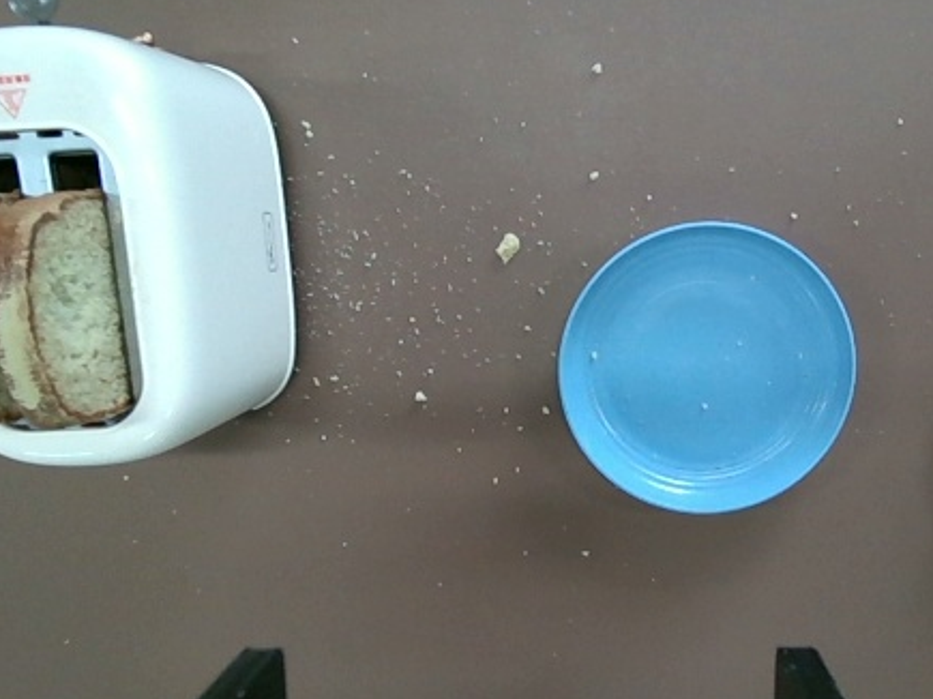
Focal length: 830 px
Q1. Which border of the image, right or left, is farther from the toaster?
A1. Right

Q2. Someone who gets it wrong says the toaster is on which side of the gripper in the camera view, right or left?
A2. Right

